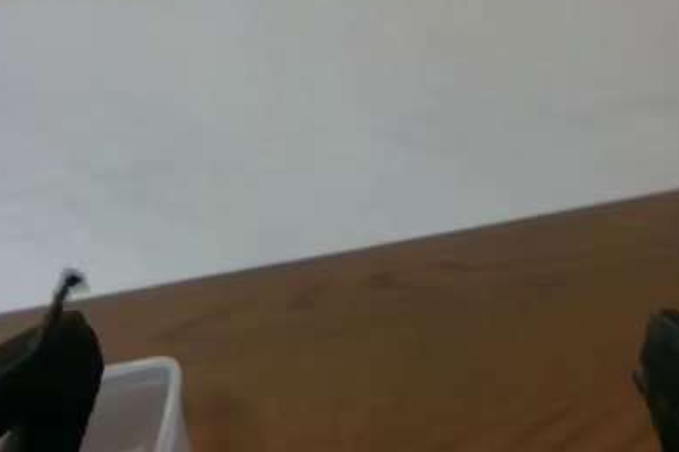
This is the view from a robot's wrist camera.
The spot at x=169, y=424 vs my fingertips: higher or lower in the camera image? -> lower
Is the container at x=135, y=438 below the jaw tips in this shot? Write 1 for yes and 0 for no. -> 1
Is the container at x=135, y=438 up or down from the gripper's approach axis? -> down
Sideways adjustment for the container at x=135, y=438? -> 160 mm to the left
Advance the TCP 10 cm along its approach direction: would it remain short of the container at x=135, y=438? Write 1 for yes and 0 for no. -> 1
